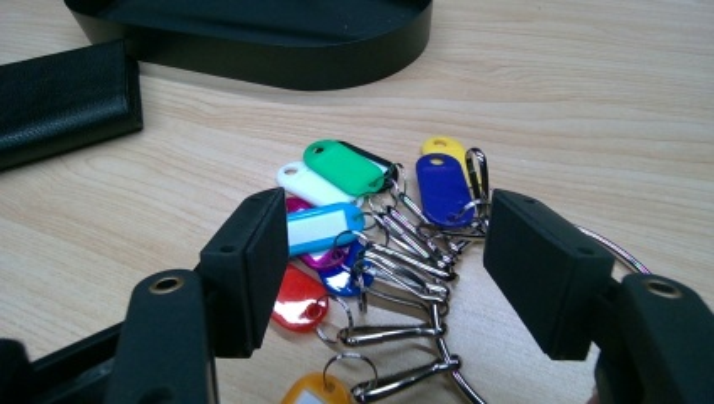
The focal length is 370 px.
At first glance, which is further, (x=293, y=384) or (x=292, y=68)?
(x=292, y=68)

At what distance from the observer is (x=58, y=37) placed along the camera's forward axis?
29.9cm

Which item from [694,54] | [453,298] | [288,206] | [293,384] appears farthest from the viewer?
[694,54]

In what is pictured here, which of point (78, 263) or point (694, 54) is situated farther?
point (694, 54)

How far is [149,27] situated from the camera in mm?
240

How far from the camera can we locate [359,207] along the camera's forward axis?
0.164 m

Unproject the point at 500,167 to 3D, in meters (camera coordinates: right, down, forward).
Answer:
(0.072, -0.017, 0.182)

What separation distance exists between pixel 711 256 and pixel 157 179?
253mm

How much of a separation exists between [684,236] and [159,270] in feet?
0.731

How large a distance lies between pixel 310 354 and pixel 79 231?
0.128m

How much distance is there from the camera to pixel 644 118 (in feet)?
0.654

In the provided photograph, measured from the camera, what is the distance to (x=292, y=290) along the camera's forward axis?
14.0cm

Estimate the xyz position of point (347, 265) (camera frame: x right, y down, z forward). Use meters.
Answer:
(-0.003, 0.025, 0.143)

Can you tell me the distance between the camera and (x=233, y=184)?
0.185 meters

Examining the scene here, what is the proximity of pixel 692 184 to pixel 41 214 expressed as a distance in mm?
313

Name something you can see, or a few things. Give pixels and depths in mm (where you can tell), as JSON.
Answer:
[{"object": "tray wall", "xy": [278, 41]}, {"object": "wallet", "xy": [68, 93], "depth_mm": 216}]

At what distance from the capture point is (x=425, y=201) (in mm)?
155

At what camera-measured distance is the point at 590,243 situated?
0.235 feet
